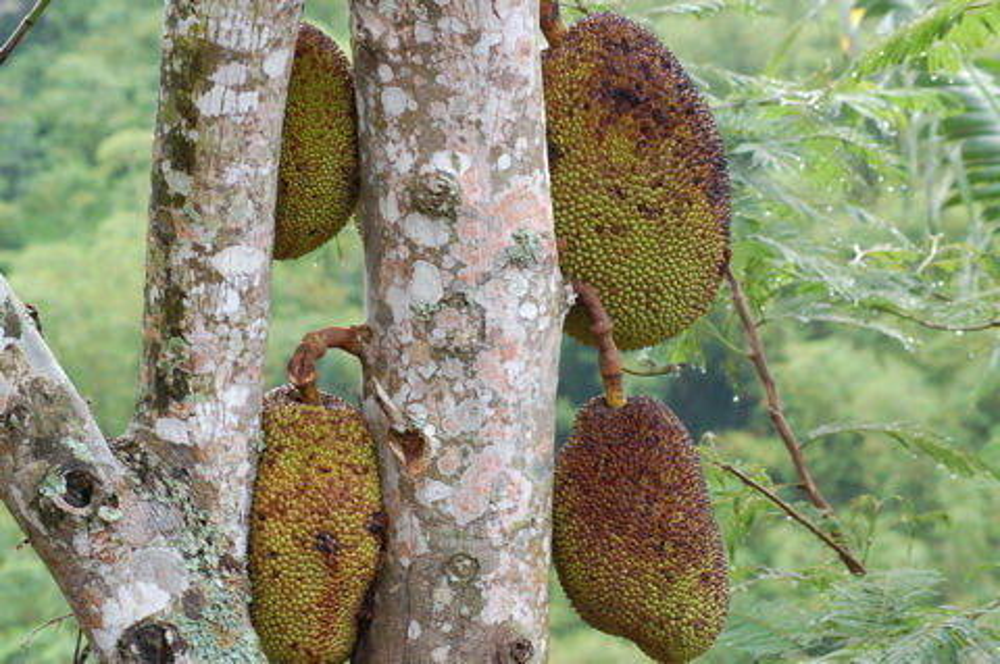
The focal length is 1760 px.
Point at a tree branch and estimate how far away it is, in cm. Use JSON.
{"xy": [773, 396], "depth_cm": 243.1}
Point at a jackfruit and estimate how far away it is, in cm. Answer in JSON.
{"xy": [634, 182], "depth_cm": 188.6}
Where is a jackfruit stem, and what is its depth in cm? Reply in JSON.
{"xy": [605, 344], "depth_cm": 189.4}
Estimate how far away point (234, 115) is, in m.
1.704
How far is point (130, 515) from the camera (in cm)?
167.9
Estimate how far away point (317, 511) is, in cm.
177.0
